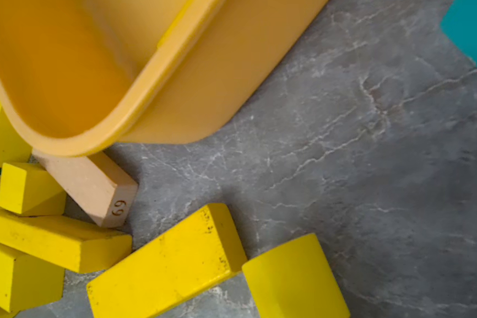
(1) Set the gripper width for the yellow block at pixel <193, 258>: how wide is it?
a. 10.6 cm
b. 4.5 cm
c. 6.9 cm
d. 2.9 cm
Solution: d
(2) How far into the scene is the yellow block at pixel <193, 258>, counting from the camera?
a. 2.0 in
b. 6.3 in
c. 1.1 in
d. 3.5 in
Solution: b
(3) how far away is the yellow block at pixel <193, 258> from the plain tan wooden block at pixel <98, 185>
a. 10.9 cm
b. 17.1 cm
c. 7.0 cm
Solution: c
